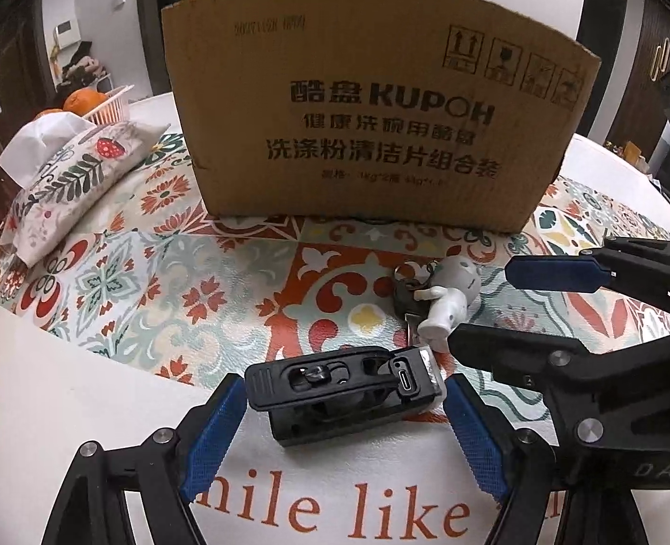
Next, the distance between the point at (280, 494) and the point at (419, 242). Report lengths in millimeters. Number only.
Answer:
160
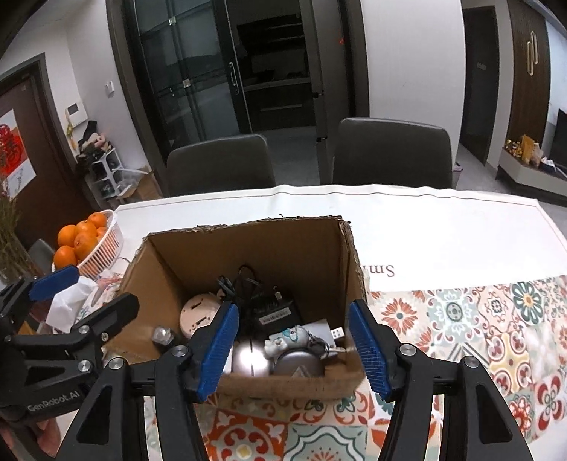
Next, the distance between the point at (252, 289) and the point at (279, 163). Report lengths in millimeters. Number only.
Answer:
2210
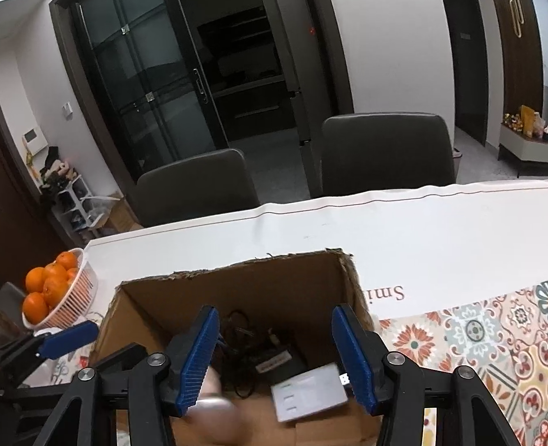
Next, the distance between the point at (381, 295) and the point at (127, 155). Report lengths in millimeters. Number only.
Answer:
1746
